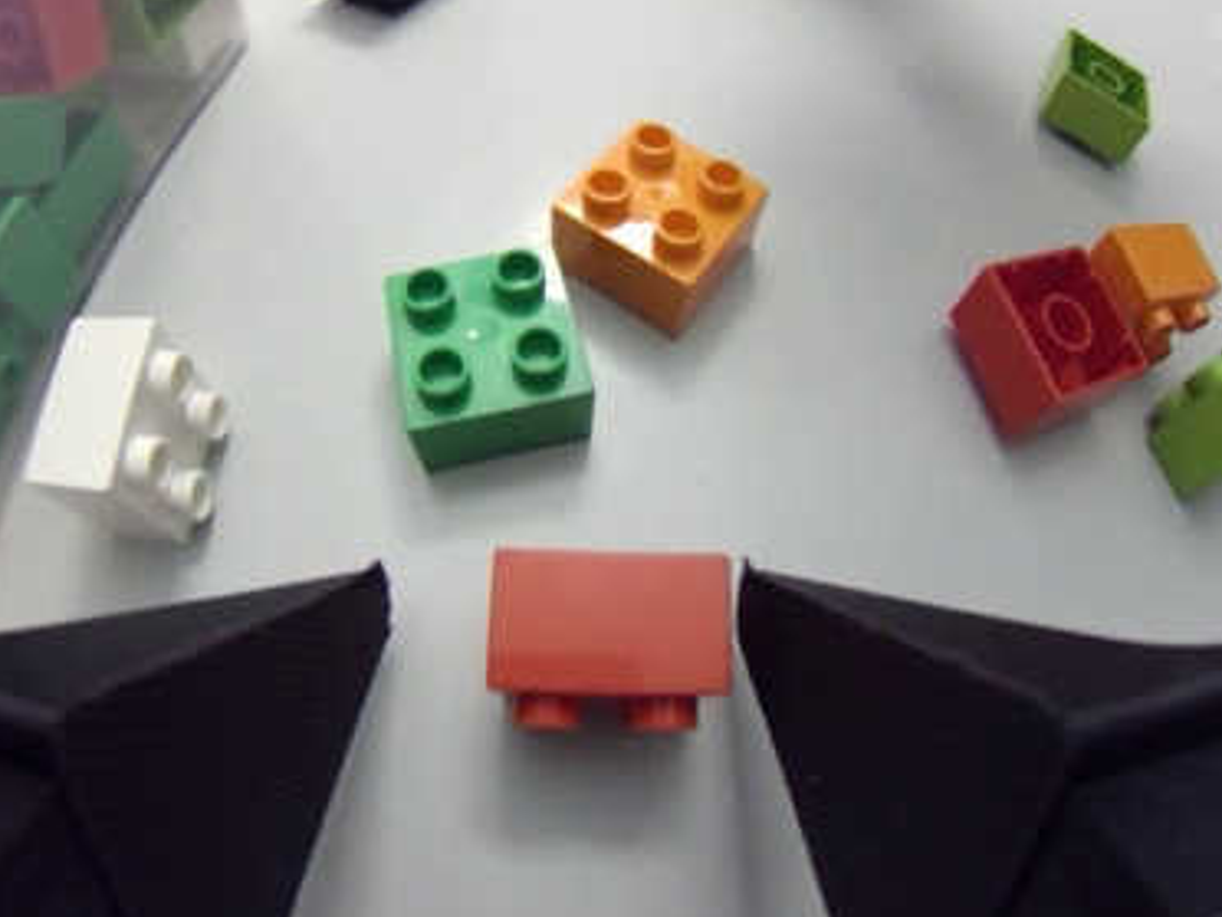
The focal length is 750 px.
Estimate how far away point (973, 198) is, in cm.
16.6
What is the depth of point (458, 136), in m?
0.172
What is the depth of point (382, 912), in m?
0.099
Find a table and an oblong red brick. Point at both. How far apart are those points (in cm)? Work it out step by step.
Table: pixel (859, 54), depth ≈ 19.0 cm
Oblong red brick: pixel (609, 635), depth ≈ 9.2 cm
Gap across the image ≈ 15.3 cm
Depth gap = 19.0 - 9.2 = 9.8 cm
Straight-line distance = √(gap across the image² + depth gap²) = √(15.3² + 9.8²) = 18.2 cm
